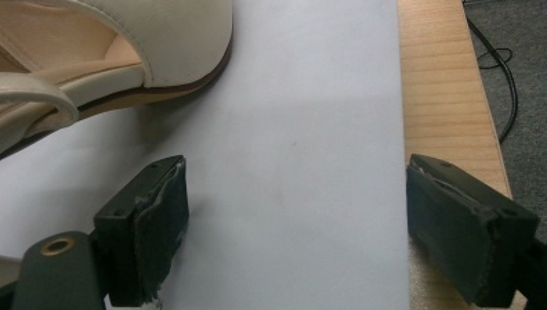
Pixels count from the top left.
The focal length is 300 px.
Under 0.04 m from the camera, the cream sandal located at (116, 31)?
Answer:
no
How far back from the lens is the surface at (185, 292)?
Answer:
0.086 m
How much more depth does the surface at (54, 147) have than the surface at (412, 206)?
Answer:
0.062 m
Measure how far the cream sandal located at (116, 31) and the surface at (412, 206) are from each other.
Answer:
0.100 m
